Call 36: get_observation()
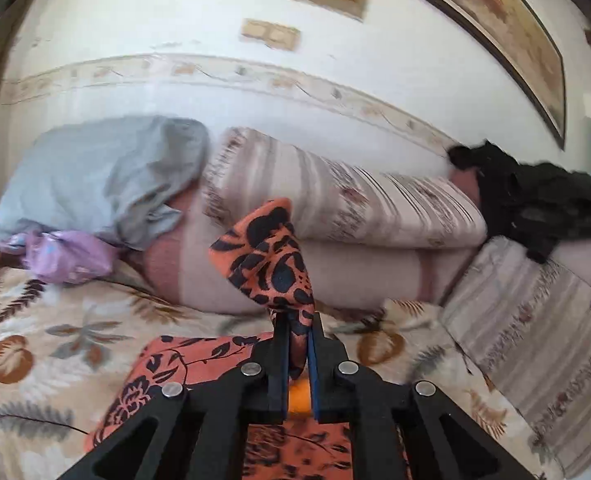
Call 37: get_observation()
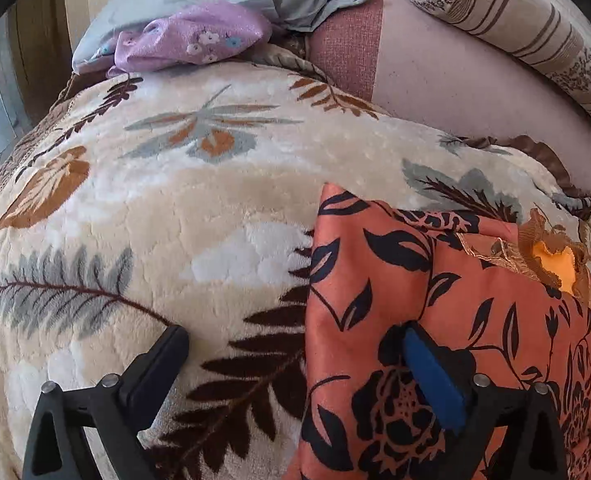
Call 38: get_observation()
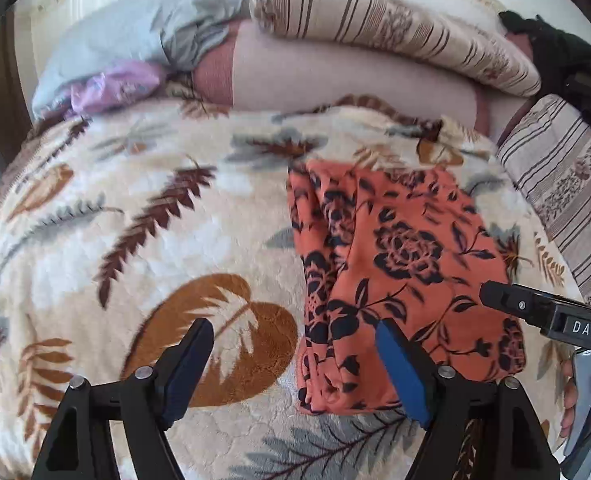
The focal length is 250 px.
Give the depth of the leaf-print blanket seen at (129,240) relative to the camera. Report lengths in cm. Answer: about 22.8 cm
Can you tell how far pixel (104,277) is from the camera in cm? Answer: about 19.5 cm
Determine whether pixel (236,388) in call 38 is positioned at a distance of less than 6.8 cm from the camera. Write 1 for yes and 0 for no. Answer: 0
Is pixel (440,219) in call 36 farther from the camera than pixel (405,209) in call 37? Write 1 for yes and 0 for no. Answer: 1
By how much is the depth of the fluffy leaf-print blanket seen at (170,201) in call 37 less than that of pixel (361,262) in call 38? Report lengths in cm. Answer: 4.2 cm
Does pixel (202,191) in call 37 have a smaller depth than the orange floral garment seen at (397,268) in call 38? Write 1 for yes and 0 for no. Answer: 1
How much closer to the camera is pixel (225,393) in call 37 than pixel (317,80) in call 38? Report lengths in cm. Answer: 36.4 cm
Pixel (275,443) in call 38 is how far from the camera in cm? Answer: about 13.3 cm
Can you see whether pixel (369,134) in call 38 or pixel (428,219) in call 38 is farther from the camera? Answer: pixel (369,134) in call 38
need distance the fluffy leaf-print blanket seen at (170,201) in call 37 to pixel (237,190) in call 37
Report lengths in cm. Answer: about 4.3 cm
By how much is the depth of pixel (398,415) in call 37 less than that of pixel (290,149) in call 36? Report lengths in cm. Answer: 48.0 cm
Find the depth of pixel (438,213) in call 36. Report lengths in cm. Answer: about 54.9 cm
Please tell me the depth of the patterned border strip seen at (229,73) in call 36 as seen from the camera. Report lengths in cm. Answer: about 60.8 cm
